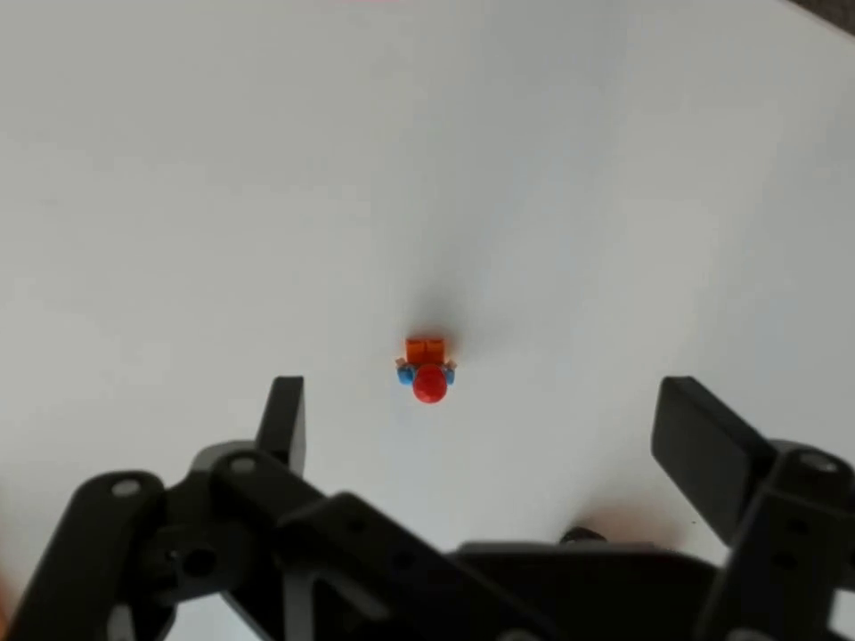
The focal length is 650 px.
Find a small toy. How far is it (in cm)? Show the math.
Pixel: (425, 370)
Edges: (397, 371), (454, 371)
Span in the image = 454 - 397 = 57 px
Real span ~ 2.1 cm
Distance from the camera = focal length * real span / span in the image = 650 * 2.1 / 57 = 23.9 cm
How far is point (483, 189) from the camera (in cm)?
24.7
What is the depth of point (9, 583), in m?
0.312
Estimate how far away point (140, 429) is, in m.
0.284
